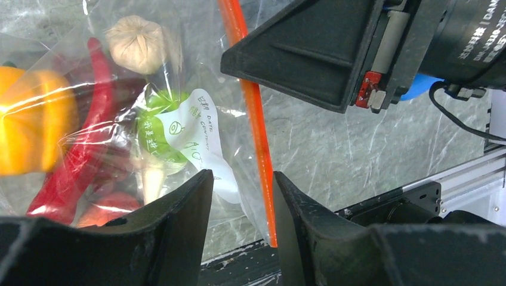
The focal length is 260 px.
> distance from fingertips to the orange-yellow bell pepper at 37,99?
16 centimetres
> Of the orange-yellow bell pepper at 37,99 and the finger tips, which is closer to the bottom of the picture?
the finger tips
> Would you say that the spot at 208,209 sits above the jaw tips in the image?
no
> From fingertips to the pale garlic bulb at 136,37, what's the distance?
15 centimetres
